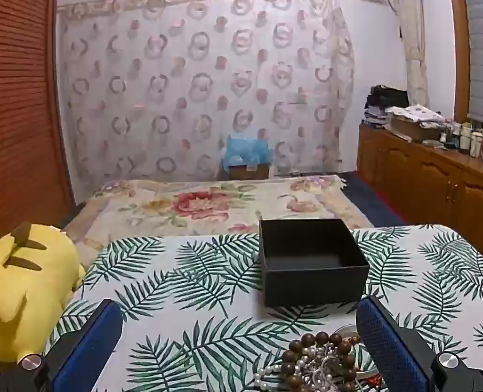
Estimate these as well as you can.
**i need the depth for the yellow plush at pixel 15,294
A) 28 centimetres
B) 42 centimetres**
B

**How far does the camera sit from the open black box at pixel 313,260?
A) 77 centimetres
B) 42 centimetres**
B

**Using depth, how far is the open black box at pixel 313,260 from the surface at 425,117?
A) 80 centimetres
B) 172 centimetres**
B

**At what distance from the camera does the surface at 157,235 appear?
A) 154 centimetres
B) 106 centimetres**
B

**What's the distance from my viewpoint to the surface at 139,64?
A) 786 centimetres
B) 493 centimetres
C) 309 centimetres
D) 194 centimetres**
D

